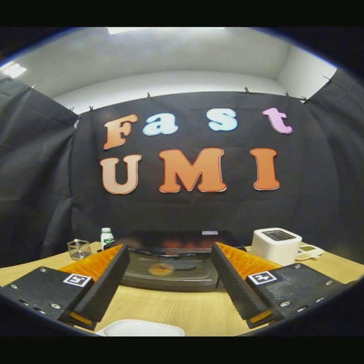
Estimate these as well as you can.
Estimate, in the real 3D scene, the distance from pixel column 48, row 153 to the wooden table at column 166, row 306. [inches]
Answer: ~46.2 inches
What's the extra depth of pixel column 135, row 280 beyond the wooden table at column 166, row 306 in inches?
Answer: Around 2.6 inches, I think.
Straight-line distance, the white bottle at column 107, row 238 to pixel column 274, row 278 in inches?
Answer: Straight line: 26.1 inches.
Am I right that pixel column 181, row 109 is closer to the camera than the white bottle at column 107, row 238, or not?
Answer: no
